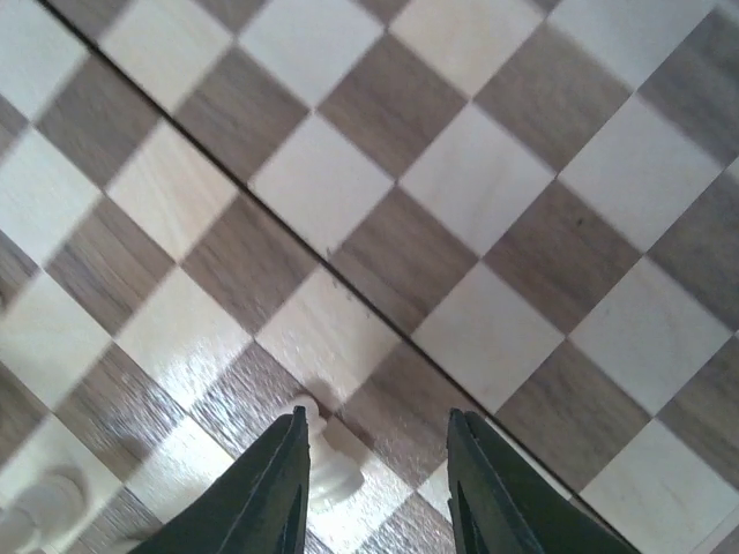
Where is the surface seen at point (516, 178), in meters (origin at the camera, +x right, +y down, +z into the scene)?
(0.040, -0.027, 0.120)

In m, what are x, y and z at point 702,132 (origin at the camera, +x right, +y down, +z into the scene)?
(0.088, -0.038, 0.116)

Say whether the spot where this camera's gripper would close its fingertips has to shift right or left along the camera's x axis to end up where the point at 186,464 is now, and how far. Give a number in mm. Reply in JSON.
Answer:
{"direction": "left", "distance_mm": 54}

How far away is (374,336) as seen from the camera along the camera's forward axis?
123 mm

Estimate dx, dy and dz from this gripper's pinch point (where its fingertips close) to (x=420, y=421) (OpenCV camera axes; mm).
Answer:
(12, 6, 27)

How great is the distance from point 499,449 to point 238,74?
0.116 m

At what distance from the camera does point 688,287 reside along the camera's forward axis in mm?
116

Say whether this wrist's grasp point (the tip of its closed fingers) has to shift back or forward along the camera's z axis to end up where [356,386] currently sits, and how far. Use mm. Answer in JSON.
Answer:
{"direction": "forward", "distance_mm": 29}

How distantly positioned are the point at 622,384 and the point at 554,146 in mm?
66

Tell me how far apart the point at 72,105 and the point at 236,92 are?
0.050m

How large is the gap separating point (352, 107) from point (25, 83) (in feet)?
0.320

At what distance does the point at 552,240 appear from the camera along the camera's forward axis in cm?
11.9

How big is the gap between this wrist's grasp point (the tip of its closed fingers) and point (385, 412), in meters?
0.028

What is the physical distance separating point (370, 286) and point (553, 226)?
51 millimetres

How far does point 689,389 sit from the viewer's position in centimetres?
11.6

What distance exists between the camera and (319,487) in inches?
4.51

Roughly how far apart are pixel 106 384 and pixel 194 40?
10.3cm

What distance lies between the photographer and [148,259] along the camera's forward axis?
0.424 feet

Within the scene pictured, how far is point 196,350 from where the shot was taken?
0.421 feet

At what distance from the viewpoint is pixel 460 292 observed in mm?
121

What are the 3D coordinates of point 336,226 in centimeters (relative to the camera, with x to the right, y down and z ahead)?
(-0.8, -1.4, 12.4)

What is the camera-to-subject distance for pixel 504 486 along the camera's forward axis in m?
0.061
